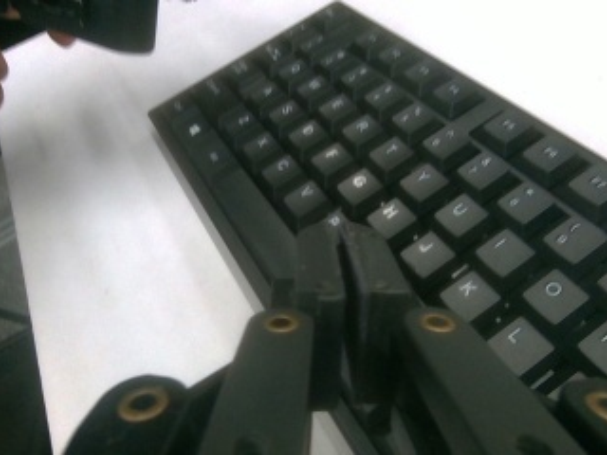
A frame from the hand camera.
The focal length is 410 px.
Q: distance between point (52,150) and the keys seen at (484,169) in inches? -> 9.3
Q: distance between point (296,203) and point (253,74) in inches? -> 3.6
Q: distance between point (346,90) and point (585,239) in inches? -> 4.5
